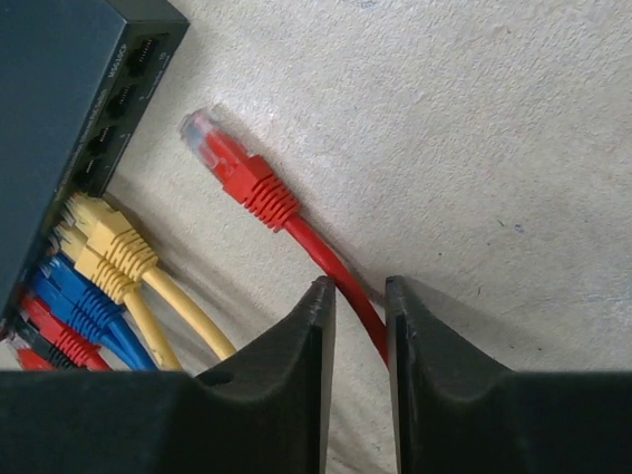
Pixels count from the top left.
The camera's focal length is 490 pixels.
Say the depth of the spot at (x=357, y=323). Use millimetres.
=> 163 mm
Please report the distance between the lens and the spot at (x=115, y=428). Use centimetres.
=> 3.2 cm
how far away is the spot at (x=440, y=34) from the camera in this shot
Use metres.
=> 0.118 m
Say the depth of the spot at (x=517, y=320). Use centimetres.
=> 13.9 cm
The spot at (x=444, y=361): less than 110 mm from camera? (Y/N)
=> Y
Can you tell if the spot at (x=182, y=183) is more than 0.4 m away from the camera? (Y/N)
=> N
